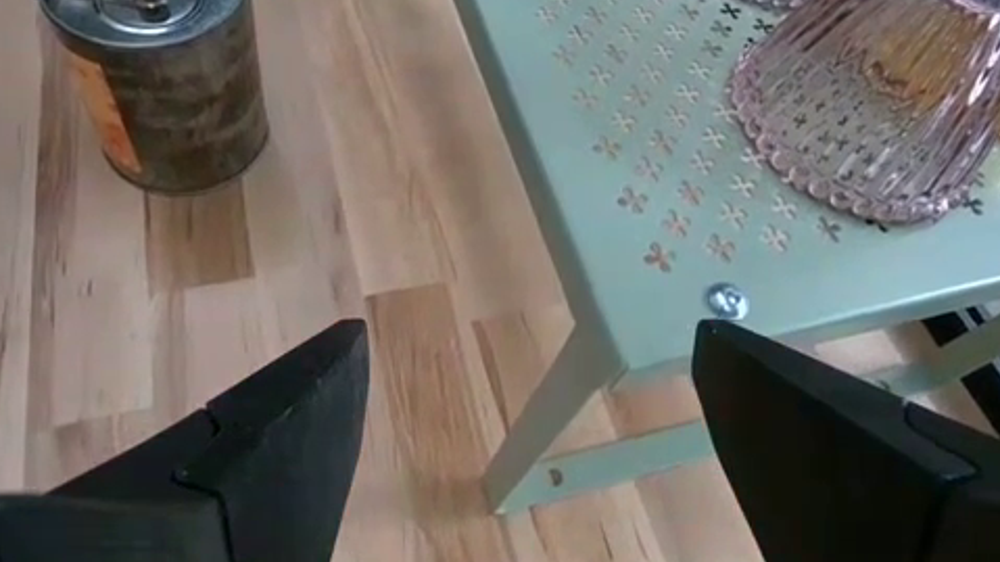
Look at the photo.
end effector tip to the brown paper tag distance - 23 cm
